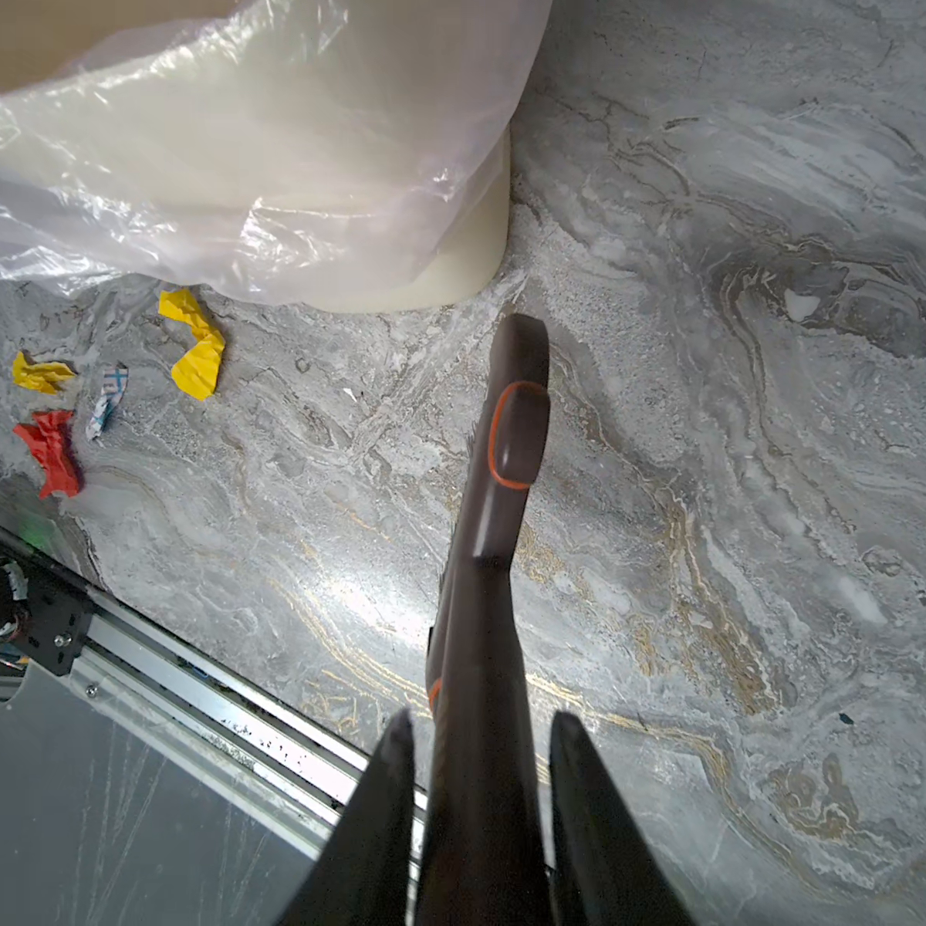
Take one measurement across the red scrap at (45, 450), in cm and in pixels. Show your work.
Actual size: about 7.6 cm
Edge pixels: (41, 412), (51, 492)
Size in the image = sqrt((51 - 41)^2 + (492 - 412)^2) = 81 px
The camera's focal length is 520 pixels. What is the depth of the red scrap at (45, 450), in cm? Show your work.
Depth = focal length * actual size / size in the image = 520 * 7.6 / 81 = 48.8 cm
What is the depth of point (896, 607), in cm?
31.6
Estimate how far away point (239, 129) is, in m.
0.17
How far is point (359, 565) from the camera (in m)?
0.41
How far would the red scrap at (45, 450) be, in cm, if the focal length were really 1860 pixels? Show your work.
Depth = focal length * actual size / size in the image = 1860 * 7.6 / 81 = 174.5 cm
